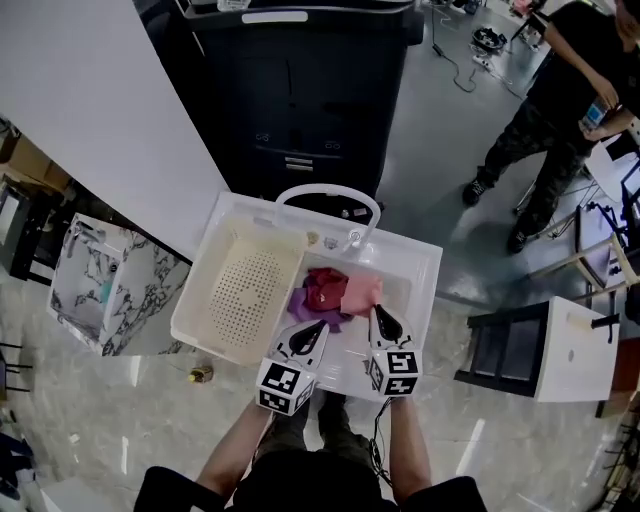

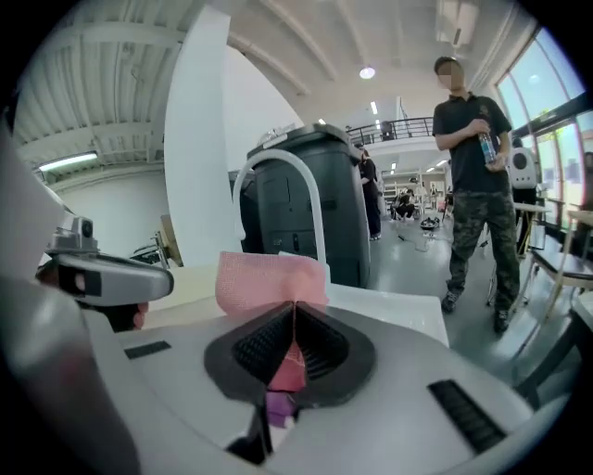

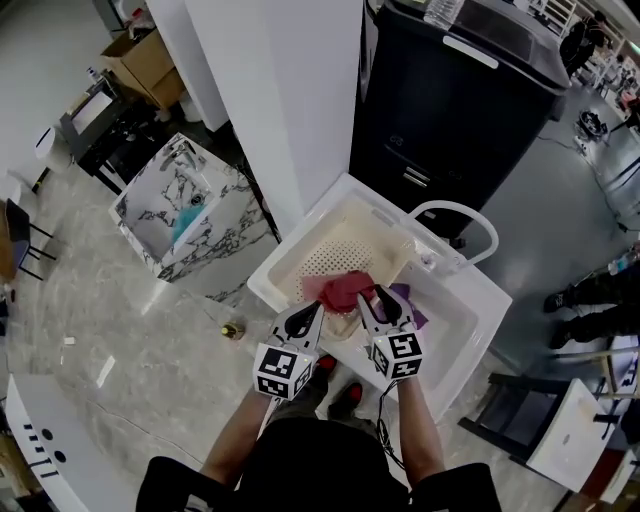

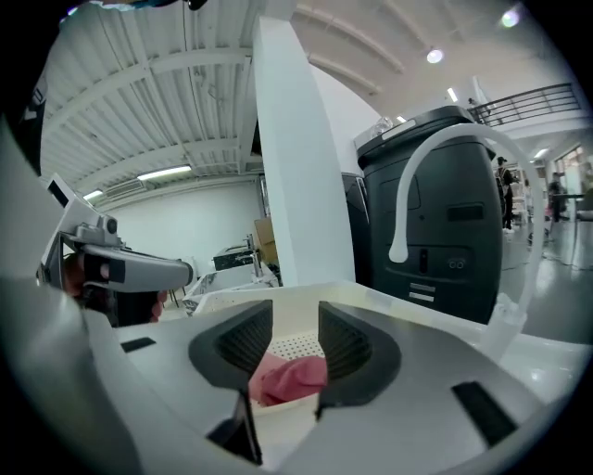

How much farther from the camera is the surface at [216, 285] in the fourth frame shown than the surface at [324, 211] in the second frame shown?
32.3 cm

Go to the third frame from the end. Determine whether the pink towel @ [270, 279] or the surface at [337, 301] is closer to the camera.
the pink towel @ [270, 279]

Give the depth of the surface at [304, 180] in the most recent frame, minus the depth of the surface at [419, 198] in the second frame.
-304.7 cm

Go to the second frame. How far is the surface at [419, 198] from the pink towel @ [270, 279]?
520.6 cm

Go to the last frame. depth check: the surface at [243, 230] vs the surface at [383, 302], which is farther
the surface at [243, 230]

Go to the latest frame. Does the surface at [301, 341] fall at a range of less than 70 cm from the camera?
yep

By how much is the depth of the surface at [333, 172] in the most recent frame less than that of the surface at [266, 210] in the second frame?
24.4 cm

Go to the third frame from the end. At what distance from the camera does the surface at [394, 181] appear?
447.8 cm

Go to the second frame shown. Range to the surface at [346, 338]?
5.9 cm

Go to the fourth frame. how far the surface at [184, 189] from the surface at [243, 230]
198.0 cm

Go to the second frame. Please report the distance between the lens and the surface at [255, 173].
72.3 cm

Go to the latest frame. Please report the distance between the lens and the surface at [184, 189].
304.3 cm

